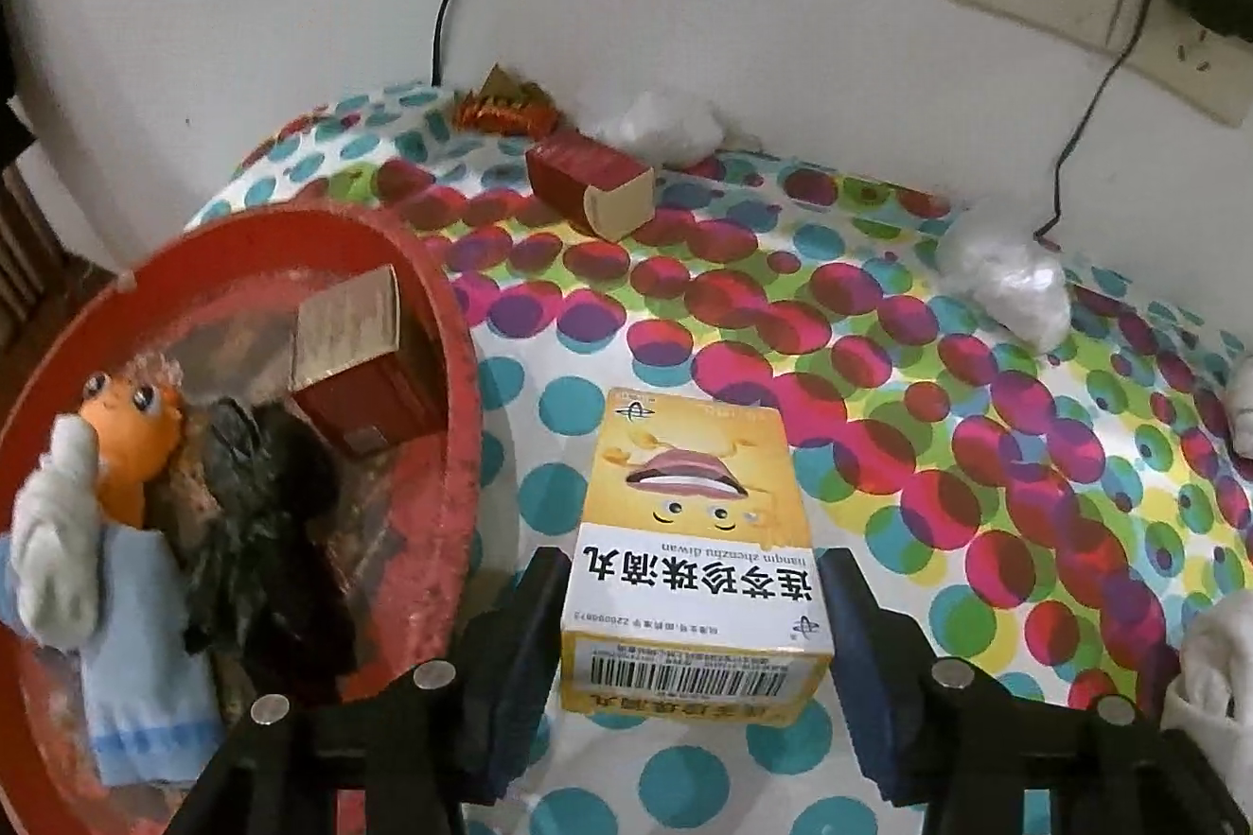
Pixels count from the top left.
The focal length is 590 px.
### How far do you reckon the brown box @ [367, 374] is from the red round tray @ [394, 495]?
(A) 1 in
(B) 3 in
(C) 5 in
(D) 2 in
D

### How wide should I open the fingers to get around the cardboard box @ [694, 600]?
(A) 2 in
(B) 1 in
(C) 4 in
A

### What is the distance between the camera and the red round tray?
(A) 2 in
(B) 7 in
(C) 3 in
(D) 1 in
B

